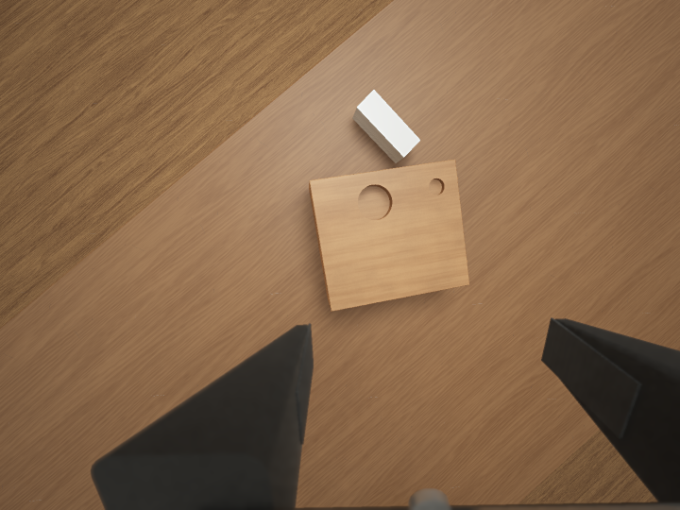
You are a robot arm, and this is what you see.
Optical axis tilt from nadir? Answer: 9°.
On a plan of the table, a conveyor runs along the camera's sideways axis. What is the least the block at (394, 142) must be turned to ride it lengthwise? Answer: 44°.
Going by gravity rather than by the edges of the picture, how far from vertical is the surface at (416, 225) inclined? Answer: 90°.
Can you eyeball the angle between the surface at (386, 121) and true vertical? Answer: 90°.
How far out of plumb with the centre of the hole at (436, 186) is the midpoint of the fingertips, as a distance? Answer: 4 in.
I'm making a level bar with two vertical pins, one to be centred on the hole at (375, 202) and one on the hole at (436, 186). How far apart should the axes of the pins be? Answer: 2 in.
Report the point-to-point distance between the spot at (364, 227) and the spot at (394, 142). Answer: 3 in.
